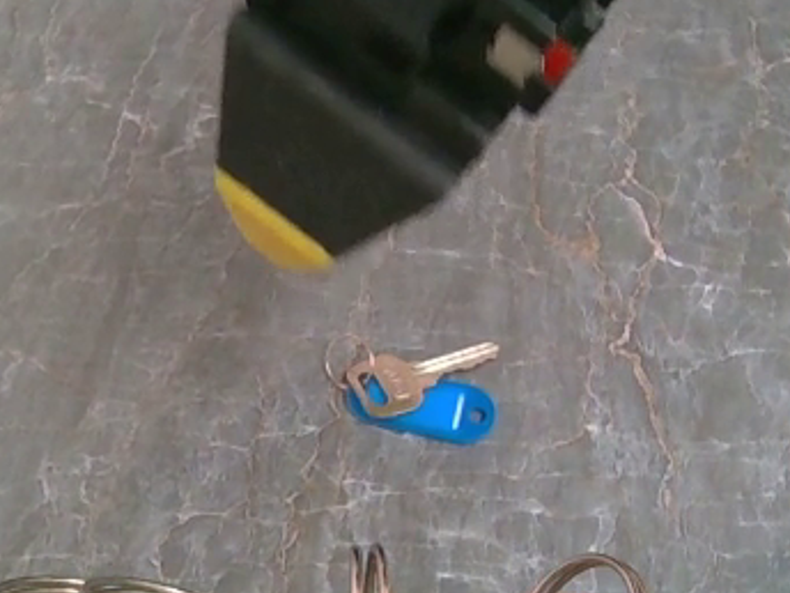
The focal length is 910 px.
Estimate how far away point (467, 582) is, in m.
0.263
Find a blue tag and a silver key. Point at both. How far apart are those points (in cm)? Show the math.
Blue tag: at (455, 414), depth ≈ 29.2 cm
Silver key: at (403, 380), depth ≈ 30.1 cm
Offset in the image plane ≈ 2.0 cm
Depth offset = 30.1 − 29.2 = 0.9 cm
Total distance = √(offset in the image plane² + depth offset²) = √(2.0² + 0.9²) = 2.2 cm
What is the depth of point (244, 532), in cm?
27.2
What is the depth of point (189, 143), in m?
0.366
